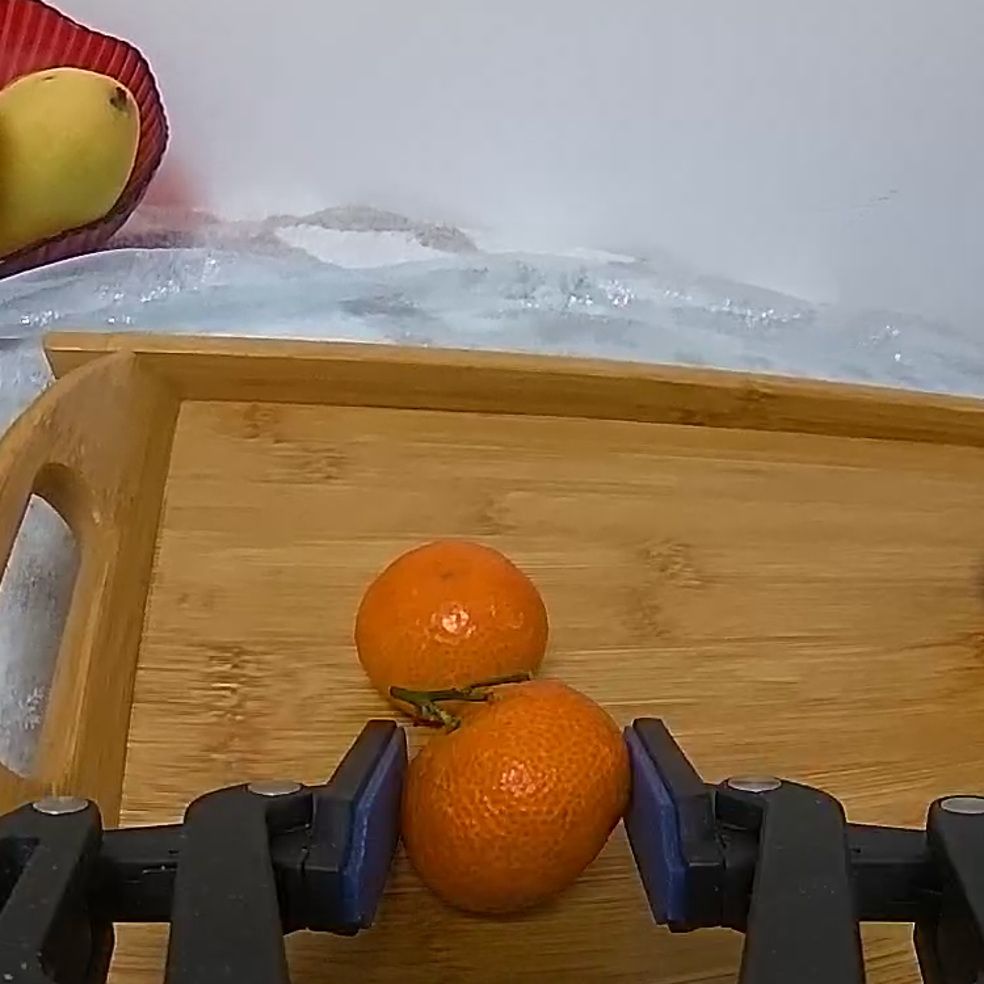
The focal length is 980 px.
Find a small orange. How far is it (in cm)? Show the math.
Location: (513, 800)
Endpoints: (420, 877), (610, 720)
Apparent size = √((610 − 420)² + (877 − 720)²) = 246 px
Actual size ≈ 3.5 cm
Distance = focal length × actual size ÷ apparent size = 980 × 3.5 ÷ 246 = 13.9 cm
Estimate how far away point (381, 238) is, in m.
0.524
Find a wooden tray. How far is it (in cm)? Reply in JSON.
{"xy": [761, 563], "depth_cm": 26.3}
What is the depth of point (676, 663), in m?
0.223
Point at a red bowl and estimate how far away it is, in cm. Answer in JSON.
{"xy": [11, 37], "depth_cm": 43.6}
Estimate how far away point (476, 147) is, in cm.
57.8
